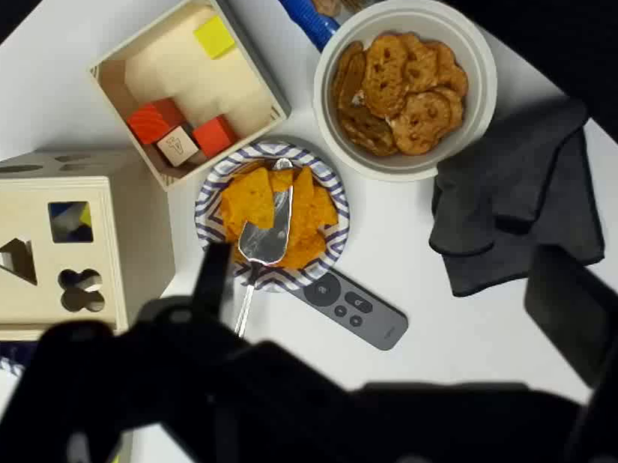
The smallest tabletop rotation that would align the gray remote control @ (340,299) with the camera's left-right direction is 34°.
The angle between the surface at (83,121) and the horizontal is 0°.
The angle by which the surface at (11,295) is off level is 4°.
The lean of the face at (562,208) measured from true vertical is 85°.
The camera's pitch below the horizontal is 72°.
